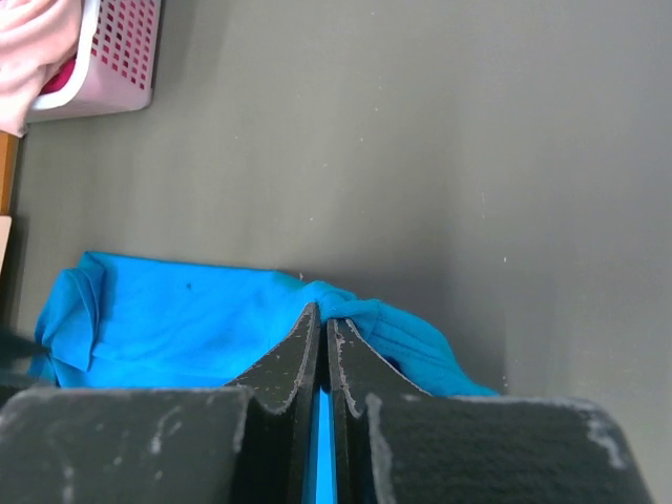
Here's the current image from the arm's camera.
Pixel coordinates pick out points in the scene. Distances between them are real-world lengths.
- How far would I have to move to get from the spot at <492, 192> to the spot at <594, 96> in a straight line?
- 0.092m.
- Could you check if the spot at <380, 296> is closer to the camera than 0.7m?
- Yes.
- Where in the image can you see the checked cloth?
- I can't find the checked cloth in this picture.
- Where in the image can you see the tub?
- <110, 69>
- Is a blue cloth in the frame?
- Yes.
